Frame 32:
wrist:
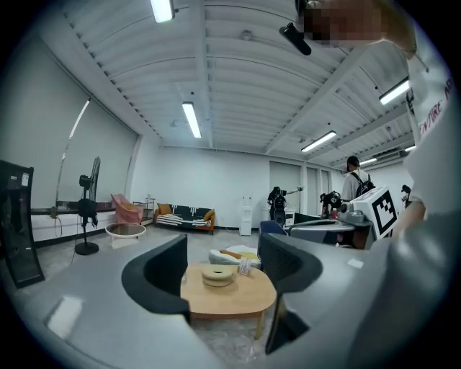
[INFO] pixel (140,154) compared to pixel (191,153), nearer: Pixel (140,154)
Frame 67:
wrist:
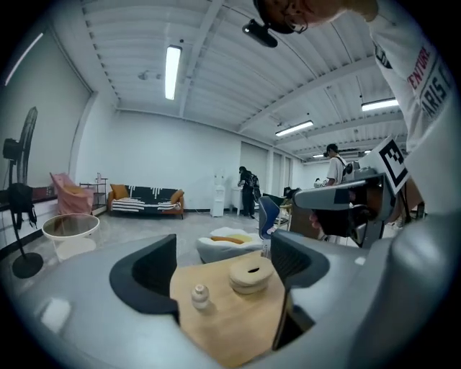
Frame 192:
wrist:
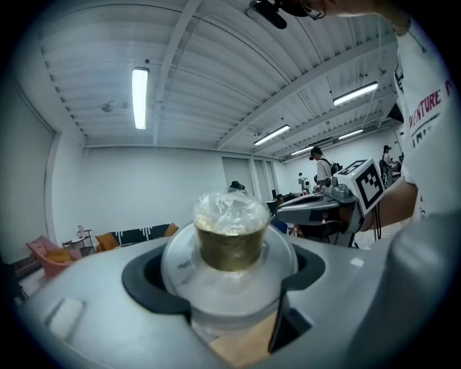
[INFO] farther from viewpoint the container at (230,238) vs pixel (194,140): Pixel (194,140)
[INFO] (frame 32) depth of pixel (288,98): 5.4 ft
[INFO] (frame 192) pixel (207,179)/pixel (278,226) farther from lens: Pixel (207,179)
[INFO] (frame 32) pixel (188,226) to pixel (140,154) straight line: 8.3 ft
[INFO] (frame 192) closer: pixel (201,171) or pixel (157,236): Pixel (157,236)
